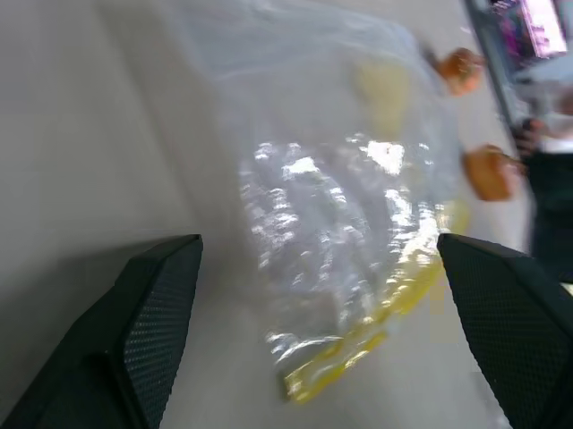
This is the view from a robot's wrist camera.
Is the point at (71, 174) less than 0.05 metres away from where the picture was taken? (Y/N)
N.
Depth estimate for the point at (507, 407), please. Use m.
0.072 metres.
